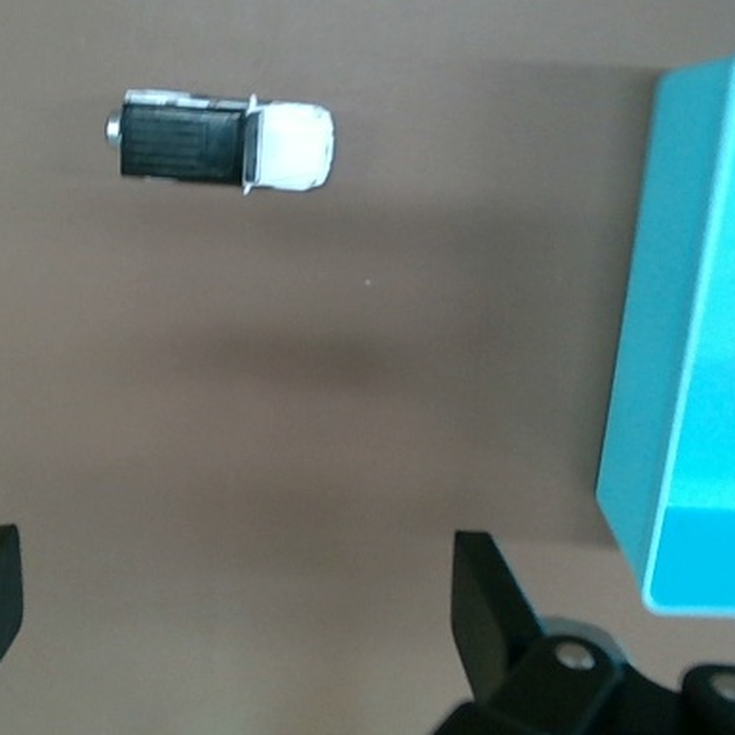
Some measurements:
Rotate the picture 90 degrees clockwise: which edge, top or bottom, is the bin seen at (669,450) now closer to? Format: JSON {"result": "bottom"}
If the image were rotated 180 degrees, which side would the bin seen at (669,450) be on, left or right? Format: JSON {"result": "left"}
